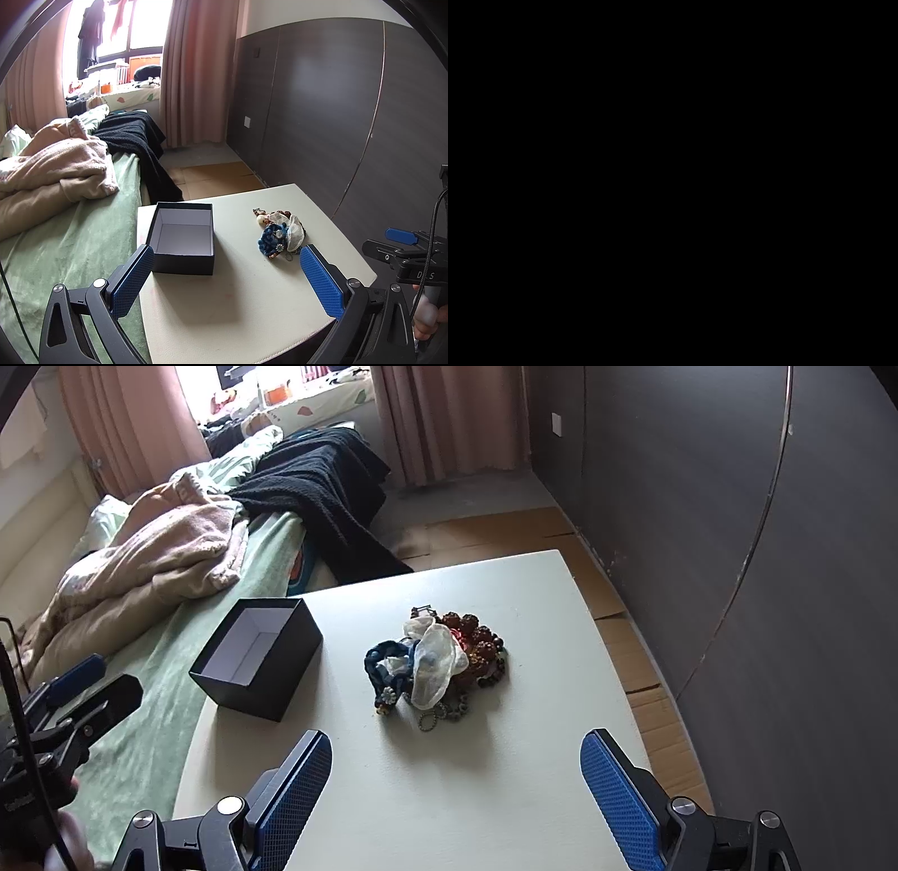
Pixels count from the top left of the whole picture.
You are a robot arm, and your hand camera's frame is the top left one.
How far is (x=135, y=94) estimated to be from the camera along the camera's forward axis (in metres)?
1.332

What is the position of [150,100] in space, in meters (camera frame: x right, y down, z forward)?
(-0.684, -0.784, 1.414)

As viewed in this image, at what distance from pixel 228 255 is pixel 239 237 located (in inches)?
1.90

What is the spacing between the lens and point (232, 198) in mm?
431

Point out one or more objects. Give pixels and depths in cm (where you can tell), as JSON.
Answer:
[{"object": "open black box", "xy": [183, 239], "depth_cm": 30.9}, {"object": "green-covered bed", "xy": [68, 239]}]

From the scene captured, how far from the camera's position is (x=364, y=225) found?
54.3 cm

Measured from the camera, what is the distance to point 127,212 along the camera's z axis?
14.34 inches

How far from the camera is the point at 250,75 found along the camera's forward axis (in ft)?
4.047

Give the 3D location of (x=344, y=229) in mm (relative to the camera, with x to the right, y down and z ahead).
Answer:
(562, 211, 648)

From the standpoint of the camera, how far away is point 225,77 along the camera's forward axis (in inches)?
56.03

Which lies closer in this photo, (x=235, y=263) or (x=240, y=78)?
(x=235, y=263)

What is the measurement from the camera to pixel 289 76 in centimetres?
85.2

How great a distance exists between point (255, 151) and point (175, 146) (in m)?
0.771

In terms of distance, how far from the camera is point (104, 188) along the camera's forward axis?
0.378 meters

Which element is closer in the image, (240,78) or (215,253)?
(215,253)

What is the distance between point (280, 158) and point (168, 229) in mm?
931

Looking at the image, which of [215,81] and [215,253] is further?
[215,81]

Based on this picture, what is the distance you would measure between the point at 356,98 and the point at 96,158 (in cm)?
97.4
